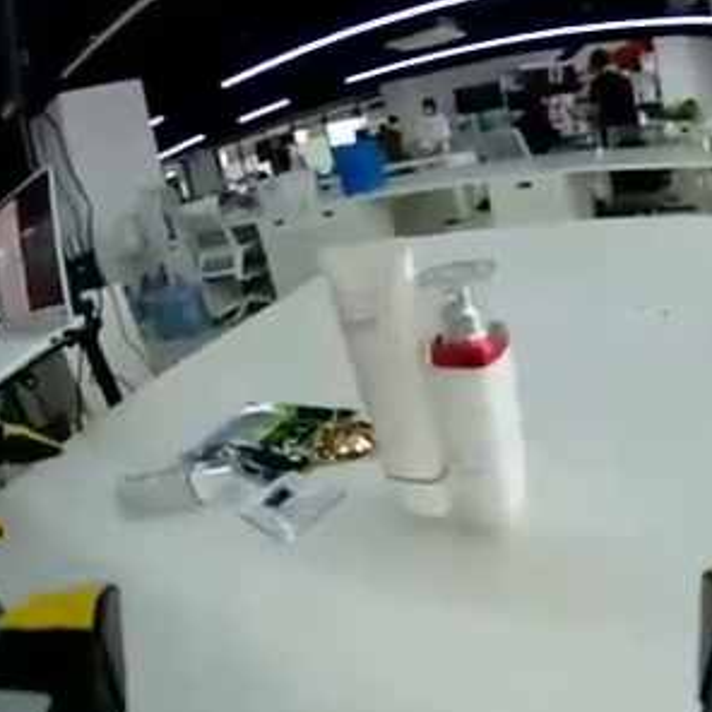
A gripper closing on the small bottle at pixel (475, 398) needs an opening of about 4.7cm.
From where the picture was taken, the small bottle at pixel (475, 398) is about 26.4cm away.
